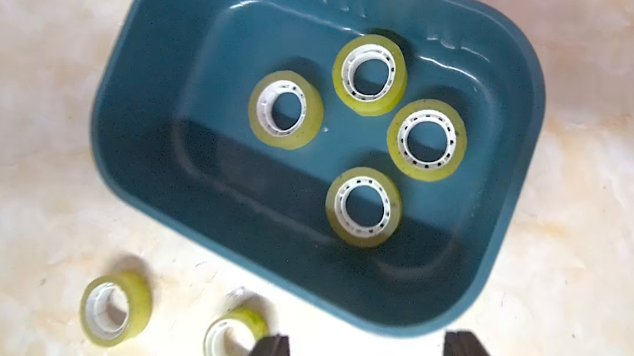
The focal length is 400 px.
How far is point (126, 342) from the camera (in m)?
0.293
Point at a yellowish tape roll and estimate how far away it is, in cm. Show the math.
Position in the image: (116, 309)
Edges: (80, 318), (151, 300)
Size in the image = sqrt((151 - 80)^2 + (318 - 300)^2) = 73 px
Actual size ≈ 5.1 cm
Depth = focal length * actual size / size in the image = 400 * 5.1 / 73 = 27.9 cm
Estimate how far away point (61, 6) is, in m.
0.344
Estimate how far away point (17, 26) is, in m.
0.350
